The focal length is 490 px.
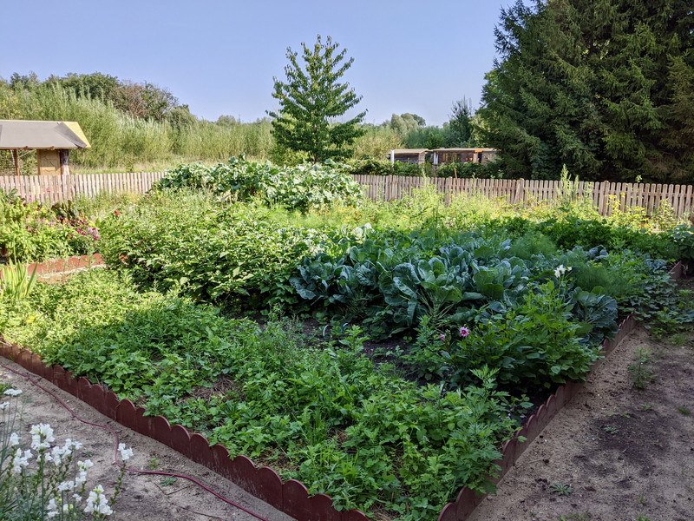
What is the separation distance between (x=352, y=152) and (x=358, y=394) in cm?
1824

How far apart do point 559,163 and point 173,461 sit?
58.8ft

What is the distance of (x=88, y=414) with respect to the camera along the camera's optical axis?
337 centimetres

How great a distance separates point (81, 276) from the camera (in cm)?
517

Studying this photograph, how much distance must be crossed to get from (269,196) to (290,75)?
476 inches

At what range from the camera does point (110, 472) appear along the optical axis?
106 inches

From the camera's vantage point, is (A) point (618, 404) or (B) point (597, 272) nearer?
(A) point (618, 404)

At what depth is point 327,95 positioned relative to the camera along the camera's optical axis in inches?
766

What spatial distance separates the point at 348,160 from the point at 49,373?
16.9 m

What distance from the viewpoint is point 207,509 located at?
2432mm

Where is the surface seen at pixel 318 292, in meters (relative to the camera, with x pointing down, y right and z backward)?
(0.30, -0.27, -4.70)

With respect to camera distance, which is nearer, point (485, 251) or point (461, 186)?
point (485, 251)

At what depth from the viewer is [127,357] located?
358 centimetres

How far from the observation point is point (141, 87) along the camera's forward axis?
48844 mm

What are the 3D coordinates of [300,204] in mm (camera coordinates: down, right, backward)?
(-1060, -880, -9375)

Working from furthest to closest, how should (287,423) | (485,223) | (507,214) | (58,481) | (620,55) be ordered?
(620,55) > (507,214) > (485,223) > (287,423) > (58,481)

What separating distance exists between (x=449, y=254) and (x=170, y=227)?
3.35 metres

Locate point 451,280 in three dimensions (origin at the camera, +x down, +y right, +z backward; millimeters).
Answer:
(154, 822, -3891)

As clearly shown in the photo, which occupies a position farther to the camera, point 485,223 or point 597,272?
point 485,223

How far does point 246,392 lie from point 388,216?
5073 mm

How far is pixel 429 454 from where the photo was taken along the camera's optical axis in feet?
8.27

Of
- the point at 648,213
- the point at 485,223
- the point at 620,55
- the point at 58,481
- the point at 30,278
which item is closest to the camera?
the point at 58,481

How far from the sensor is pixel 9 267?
5.38 m
